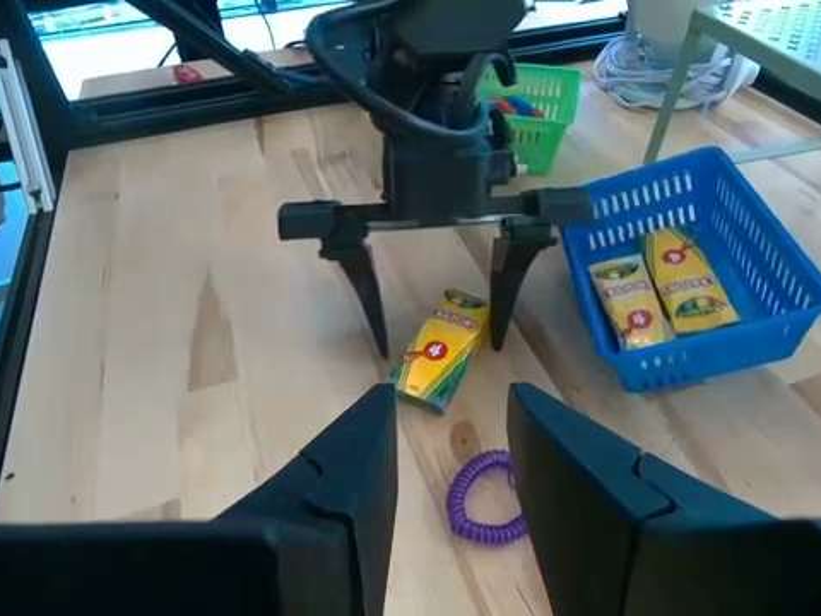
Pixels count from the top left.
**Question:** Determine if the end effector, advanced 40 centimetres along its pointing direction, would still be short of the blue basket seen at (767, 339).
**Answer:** No

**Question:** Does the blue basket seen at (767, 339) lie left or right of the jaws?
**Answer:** My answer: right.

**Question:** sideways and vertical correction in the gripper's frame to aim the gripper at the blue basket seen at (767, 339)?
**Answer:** It's 17.7 centimetres to the right and 6.2 centimetres down.

